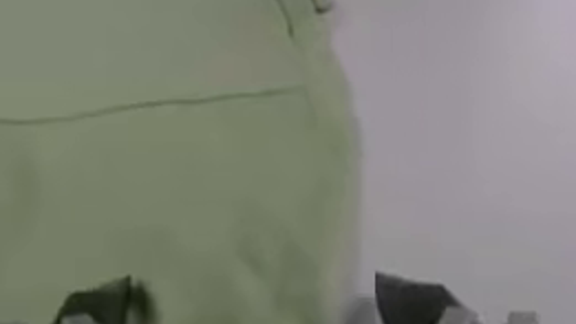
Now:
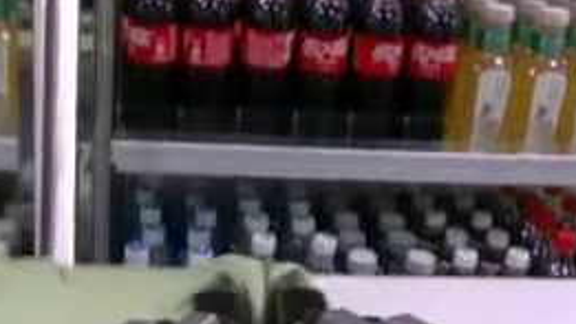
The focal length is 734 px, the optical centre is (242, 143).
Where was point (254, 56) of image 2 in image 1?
out of view
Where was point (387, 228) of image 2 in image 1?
out of view
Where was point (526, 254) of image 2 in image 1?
out of view
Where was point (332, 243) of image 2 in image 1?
out of view
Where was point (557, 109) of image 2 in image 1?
out of view
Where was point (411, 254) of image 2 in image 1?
out of view
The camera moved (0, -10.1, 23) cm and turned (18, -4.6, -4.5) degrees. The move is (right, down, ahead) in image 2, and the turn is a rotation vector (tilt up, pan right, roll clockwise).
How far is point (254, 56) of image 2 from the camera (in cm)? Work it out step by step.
In image 1: out of view, so can't triangulate
Depth ≈ 89.3 cm
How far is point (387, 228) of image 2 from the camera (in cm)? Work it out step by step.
In image 1: out of view, so can't triangulate
Depth ≈ 107.0 cm
